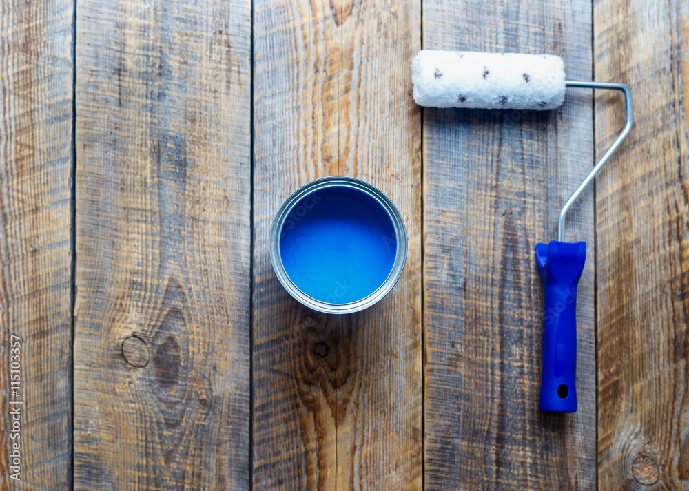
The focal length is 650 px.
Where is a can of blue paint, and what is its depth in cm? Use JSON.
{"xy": [338, 244], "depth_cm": 45.2}
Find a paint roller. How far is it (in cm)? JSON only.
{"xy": [552, 256], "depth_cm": 47.8}
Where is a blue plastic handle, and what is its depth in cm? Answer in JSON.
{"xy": [559, 323], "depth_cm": 47.8}
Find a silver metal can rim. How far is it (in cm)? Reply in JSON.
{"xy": [375, 196], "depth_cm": 44.5}
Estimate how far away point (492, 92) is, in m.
0.470
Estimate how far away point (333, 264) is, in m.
0.450
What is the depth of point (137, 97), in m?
0.483
